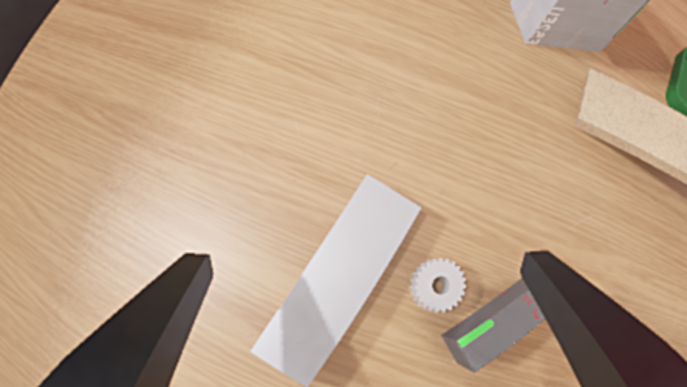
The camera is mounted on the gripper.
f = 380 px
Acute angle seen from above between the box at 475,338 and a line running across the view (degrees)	29
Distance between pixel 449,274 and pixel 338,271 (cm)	5.7
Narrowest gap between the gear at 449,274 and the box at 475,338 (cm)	1.2
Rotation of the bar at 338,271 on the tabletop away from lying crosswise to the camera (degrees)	58
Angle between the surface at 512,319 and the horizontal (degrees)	0
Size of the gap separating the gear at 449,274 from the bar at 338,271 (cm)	1.6
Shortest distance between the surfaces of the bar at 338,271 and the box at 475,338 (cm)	4.7
